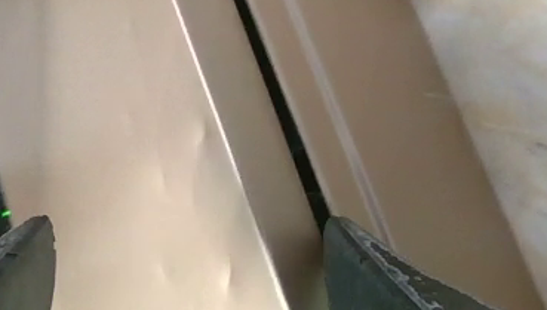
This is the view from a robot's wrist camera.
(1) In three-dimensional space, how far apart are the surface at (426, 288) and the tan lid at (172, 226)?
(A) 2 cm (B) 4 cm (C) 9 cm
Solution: (C)
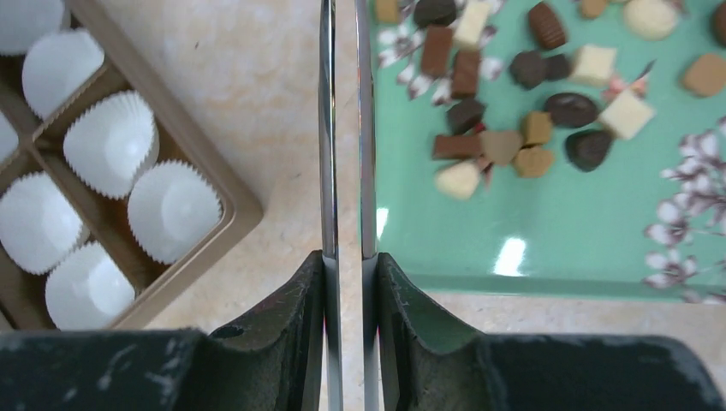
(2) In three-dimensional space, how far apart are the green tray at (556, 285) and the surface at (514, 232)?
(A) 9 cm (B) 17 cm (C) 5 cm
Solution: (C)
